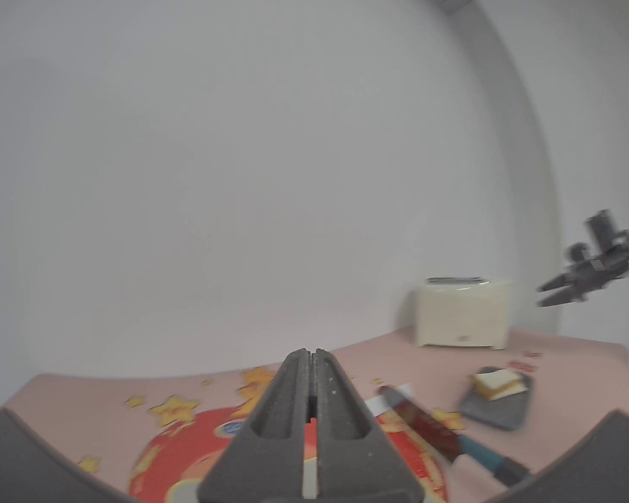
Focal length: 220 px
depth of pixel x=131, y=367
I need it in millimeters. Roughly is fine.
349 millimetres.
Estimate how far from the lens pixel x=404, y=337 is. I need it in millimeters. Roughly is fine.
495 millimetres.
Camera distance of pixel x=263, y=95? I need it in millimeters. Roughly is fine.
413 millimetres.
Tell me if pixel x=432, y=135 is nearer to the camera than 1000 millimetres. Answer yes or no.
Yes.
